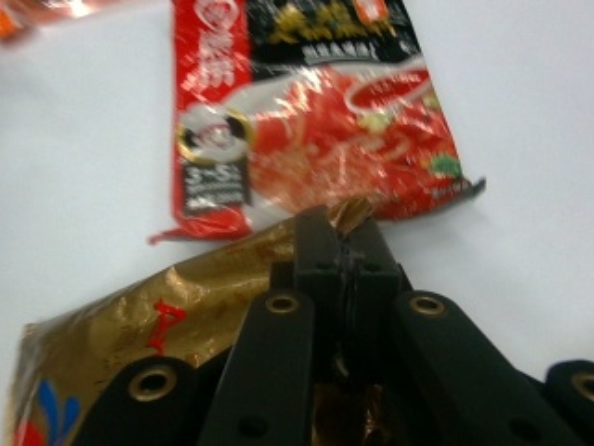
What is the distance between the camera and pixel (47, 64) (cm)? Answer in a sentence.
Answer:
From where the picture was taken, pixel (47, 64) is about 26.6 cm away.
Report the depth value at pixel (509, 326). Give it in cm. Answer in a sentence.
Answer:
Relative to the camera, pixel (509, 326) sits at a depth of 19.0 cm.
I want to know how far pixel (463, 327) is from the camera. Give it in cm. Answer in a sentence.
Answer:
The camera's distance to pixel (463, 327) comes out to 6.7 cm.
Estimate how far from the lens pixel (437, 266) is. Give it in cm. Answer in a sentence.
Answer:
Along the camera's viewing axis, pixel (437, 266) is 20.3 cm out.
